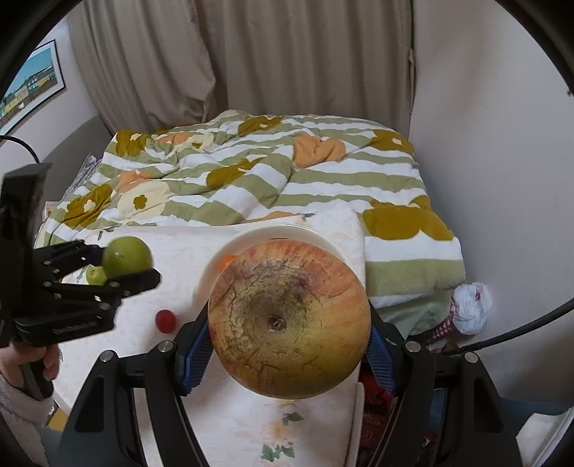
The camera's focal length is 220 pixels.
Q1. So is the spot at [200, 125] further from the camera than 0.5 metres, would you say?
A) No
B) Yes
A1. B

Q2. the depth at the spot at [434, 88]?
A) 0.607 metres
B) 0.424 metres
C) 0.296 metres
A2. A

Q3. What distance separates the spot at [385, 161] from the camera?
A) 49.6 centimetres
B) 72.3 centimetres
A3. B

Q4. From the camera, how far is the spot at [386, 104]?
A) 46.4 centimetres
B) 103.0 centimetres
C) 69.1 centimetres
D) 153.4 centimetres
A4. B

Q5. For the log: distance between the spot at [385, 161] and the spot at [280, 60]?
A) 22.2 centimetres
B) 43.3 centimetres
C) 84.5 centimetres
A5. C

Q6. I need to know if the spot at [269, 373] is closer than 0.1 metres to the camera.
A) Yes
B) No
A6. A

